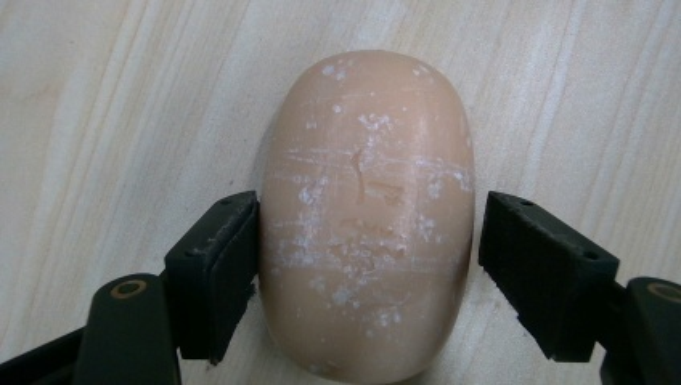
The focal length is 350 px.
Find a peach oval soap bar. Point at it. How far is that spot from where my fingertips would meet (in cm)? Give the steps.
Where the fingertips would meet: at (370, 215), depth ≈ 11.4 cm
Peach oval soap bar: at (367, 207), depth ≈ 7.5 cm
Ahead = object depth − fingertip depth = 7.5 − 11.4 = -3.9 cm
Right of the fingertips ≈ -0.4 cm
Down from the fingertips ≈ -0.4 cm
Straight-line distance = √(ahead² + right² + down²) = √((-3.9)² + (-0.4)² + (-0.4)²) = 3.9 cm
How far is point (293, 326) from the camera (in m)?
0.078
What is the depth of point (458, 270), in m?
0.080
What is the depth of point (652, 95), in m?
0.116
